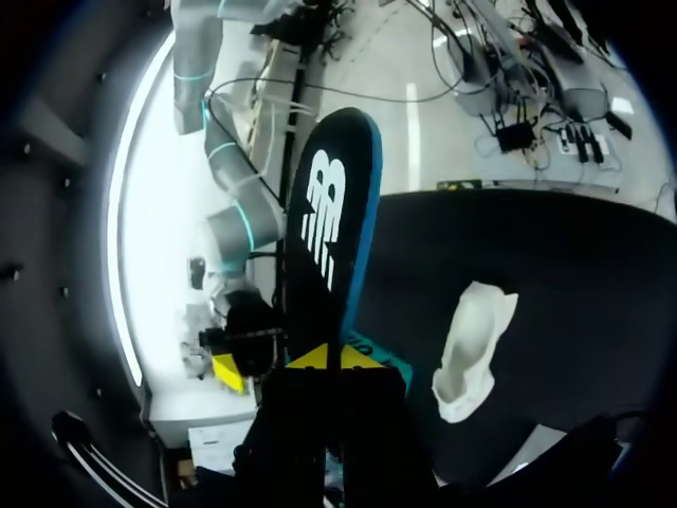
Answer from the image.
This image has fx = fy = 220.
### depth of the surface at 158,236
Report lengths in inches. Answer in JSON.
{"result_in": 84.1}

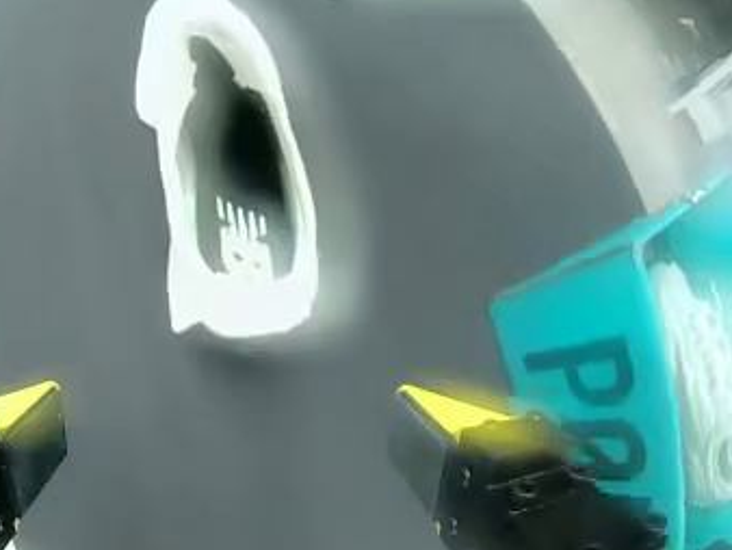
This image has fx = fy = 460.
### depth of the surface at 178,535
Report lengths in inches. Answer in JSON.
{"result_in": 10.0}

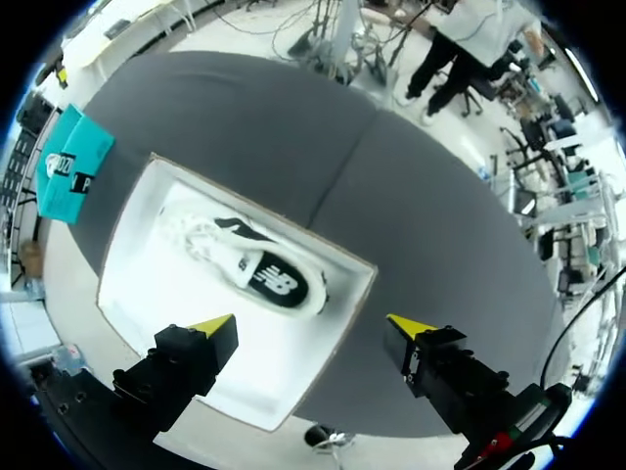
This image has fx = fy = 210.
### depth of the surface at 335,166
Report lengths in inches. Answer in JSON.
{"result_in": 14.2}

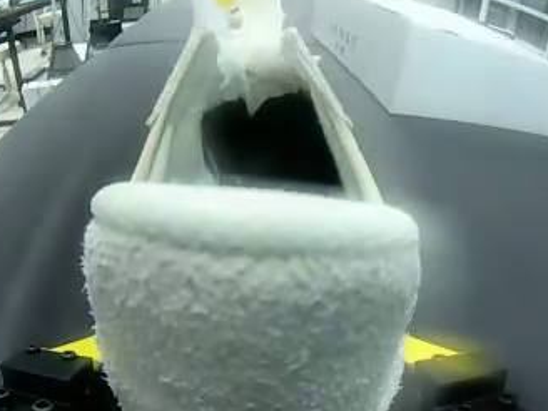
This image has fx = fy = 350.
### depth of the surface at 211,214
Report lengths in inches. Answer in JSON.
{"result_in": 2.1}

